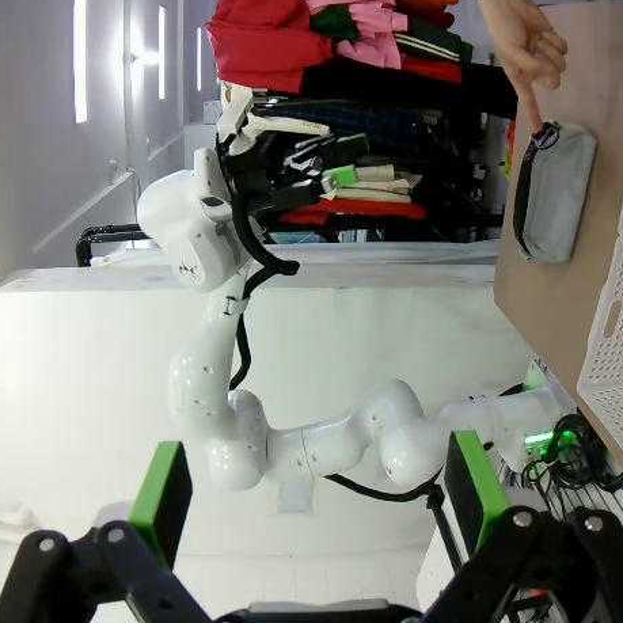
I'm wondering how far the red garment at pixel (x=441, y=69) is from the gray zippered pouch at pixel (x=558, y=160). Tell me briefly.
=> 1.169 m or so.
